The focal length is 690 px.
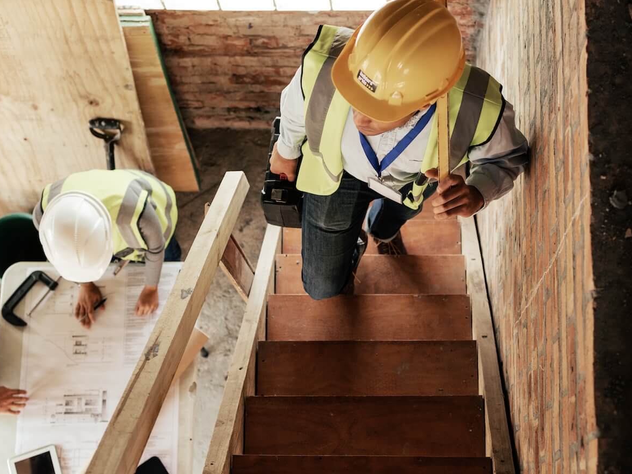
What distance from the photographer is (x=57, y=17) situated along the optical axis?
4.34m

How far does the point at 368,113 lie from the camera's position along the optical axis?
234 centimetres

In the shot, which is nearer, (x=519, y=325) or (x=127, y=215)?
(x=519, y=325)

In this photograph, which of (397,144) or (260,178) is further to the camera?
(260,178)

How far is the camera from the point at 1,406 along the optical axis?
3678 mm

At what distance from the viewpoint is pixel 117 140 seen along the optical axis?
502 cm

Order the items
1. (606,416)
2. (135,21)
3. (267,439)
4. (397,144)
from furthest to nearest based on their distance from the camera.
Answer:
(135,21)
(267,439)
(397,144)
(606,416)

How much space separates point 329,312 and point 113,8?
2272 millimetres

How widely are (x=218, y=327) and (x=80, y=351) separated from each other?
1.40 meters

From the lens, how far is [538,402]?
2.42m

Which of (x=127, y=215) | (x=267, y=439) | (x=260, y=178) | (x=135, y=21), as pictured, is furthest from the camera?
(x=260, y=178)

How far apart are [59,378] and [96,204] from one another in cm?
98

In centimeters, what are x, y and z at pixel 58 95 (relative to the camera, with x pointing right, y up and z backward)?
(-174, 95, -476)

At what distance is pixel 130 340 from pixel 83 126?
1.82 meters

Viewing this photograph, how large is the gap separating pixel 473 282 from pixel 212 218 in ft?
5.18

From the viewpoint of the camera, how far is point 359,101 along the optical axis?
2349 millimetres

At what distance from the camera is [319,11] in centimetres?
461

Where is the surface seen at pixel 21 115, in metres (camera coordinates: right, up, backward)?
(-2.04, 0.84, -4.88)

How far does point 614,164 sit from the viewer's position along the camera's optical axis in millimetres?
1753

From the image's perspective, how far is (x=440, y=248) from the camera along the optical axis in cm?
446

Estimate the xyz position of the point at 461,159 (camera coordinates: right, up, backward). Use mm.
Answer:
(543, 287, -2602)

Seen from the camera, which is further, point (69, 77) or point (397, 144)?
point (69, 77)

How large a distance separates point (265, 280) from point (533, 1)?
207 centimetres
